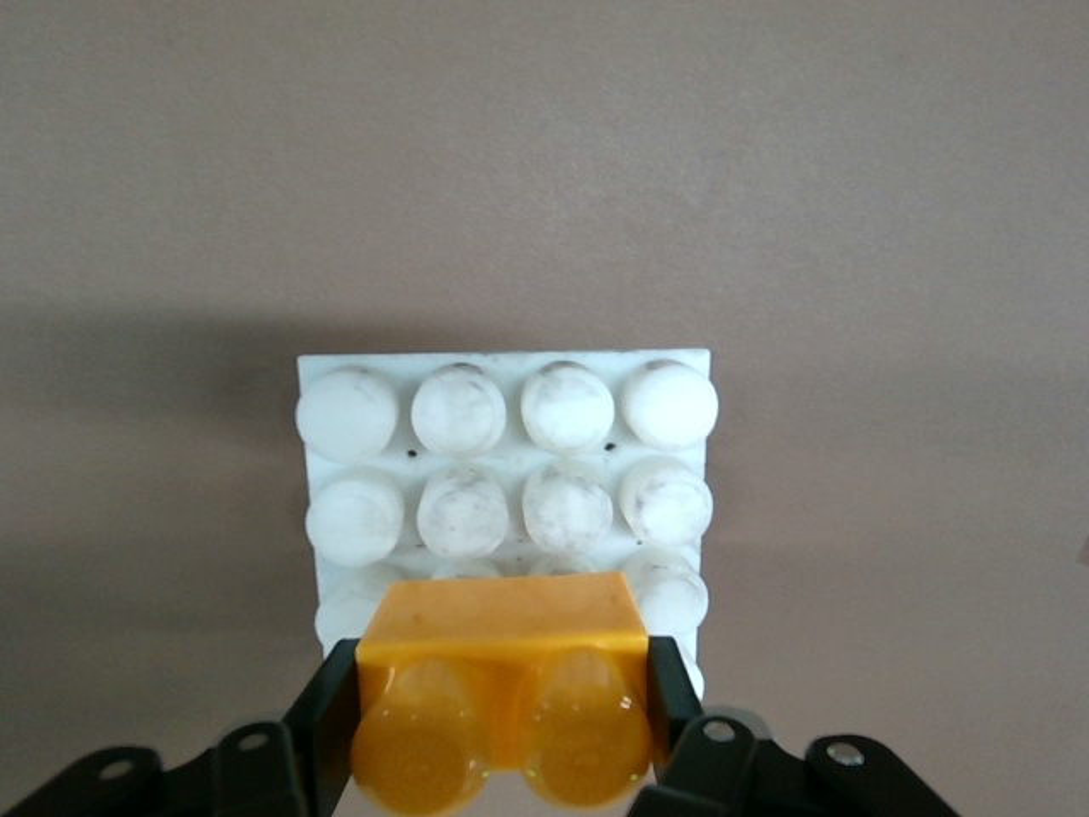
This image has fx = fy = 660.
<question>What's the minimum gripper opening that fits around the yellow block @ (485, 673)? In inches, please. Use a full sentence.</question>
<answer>The real-world width of the yellow block @ (485, 673) is close to 2.3 in.</answer>
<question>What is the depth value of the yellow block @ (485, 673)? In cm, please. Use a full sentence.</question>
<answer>In camera coordinates, the yellow block @ (485, 673) has a depth of 13.7 cm.</answer>
